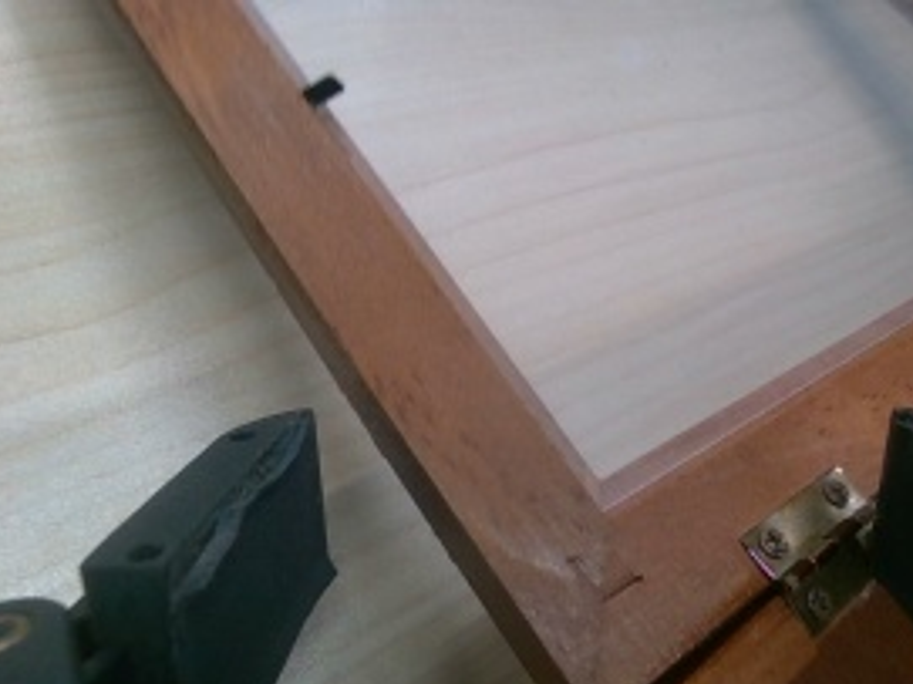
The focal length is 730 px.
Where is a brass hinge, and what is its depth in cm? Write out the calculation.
Pixel: (803, 544)
Endpoints: (789, 502), (859, 588)
Span in pixels = sqrt((859 - 789)^2 + (588 - 502)^2) = 111 px
Actual span: about 1.3 cm
Distance = focal length * actual span / span in pixels = 730 * 1.3 / 111 = 8.5 cm
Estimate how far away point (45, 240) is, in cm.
12.2
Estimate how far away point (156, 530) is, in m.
0.067
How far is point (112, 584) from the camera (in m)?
0.062
